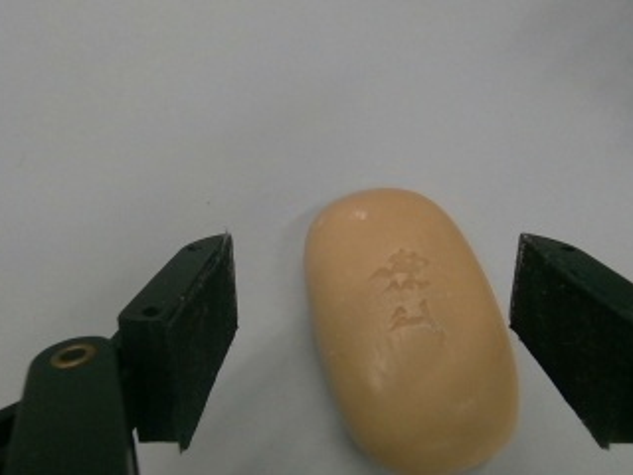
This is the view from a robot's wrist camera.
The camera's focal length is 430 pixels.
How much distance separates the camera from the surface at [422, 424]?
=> 0.111 m
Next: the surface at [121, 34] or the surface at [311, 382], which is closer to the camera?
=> The surface at [311, 382]
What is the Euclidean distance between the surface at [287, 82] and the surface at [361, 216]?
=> 0.095 m
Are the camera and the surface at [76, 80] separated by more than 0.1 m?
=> Yes
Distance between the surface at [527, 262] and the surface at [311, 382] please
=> 0.077 m
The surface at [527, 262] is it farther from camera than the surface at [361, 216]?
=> No
